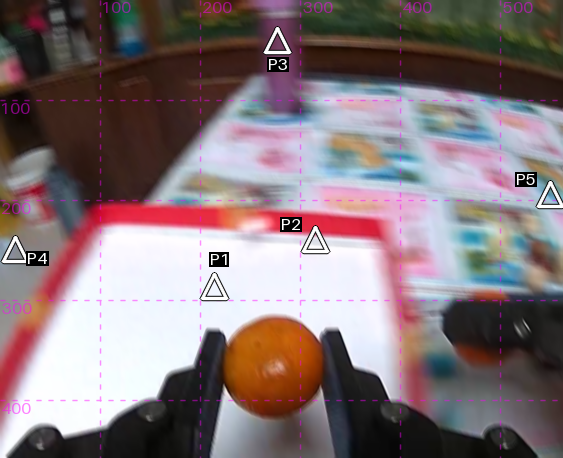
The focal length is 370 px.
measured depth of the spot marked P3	50 centimetres
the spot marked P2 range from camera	31 centimetres
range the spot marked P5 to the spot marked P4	201 centimetres
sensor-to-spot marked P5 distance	38 centimetres
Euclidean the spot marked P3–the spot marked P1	40 centimetres
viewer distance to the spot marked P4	149 centimetres
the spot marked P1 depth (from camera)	27 centimetres
